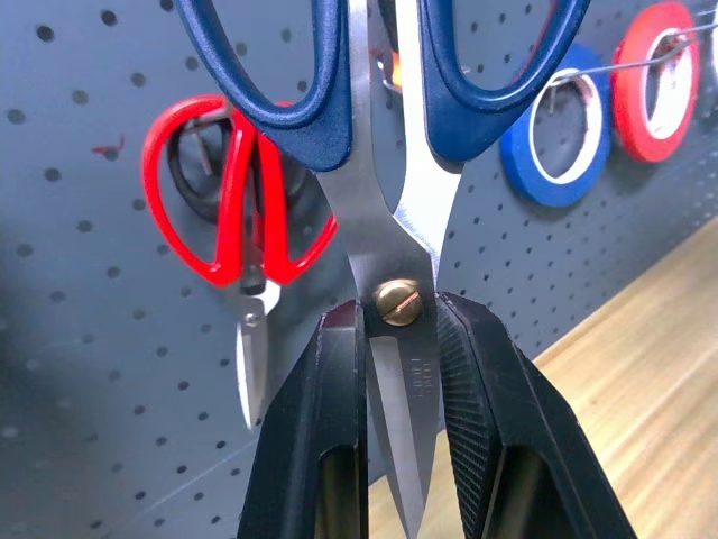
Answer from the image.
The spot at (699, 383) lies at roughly 0.323m from the camera.
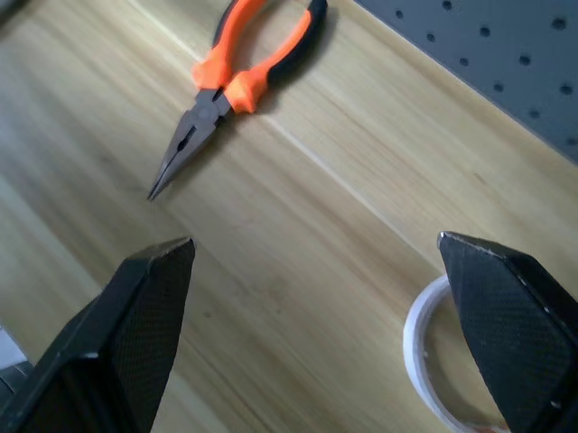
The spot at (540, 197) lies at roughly 0.189m from the camera.
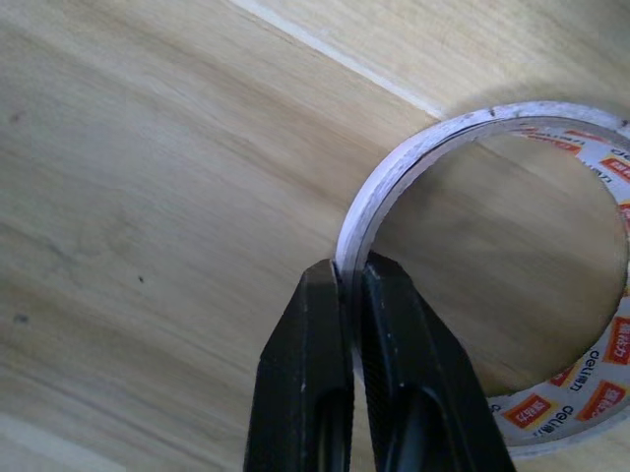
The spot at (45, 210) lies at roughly 0.109m from the camera.
